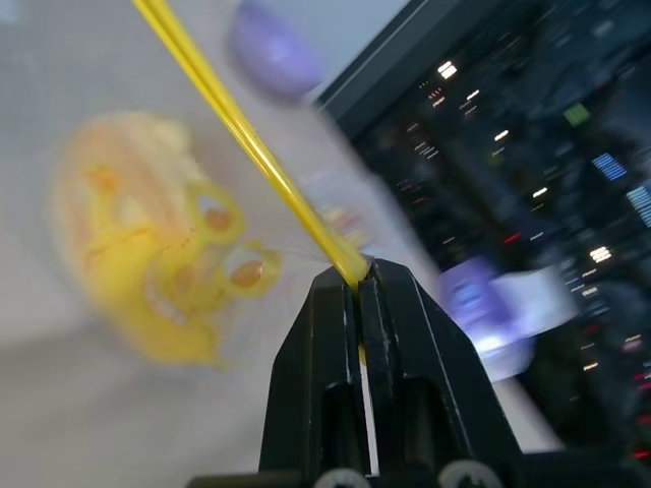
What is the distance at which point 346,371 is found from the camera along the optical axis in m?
0.06

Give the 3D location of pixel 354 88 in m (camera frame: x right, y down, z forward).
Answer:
(0.066, -0.295, 0.758)

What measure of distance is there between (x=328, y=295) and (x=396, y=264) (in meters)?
0.02

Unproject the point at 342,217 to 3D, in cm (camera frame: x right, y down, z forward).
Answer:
(2.4, -3.0, 43.5)

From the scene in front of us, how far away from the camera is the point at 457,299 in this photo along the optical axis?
467mm

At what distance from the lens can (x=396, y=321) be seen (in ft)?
0.23

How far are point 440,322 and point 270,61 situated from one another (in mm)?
433

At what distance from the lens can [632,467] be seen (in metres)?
0.05

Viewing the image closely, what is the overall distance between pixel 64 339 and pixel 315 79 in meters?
0.42

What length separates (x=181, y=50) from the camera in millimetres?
71

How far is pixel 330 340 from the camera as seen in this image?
6.8 cm

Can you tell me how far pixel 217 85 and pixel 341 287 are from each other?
4.5cm

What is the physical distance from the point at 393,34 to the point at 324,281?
2.397ft

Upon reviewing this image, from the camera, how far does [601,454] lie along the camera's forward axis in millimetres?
52

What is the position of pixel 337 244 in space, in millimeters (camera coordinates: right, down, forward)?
(4, 0, 85)

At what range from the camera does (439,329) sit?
0.07 m

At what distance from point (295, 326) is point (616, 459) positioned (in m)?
0.05

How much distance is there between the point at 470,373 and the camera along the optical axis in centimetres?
6.3
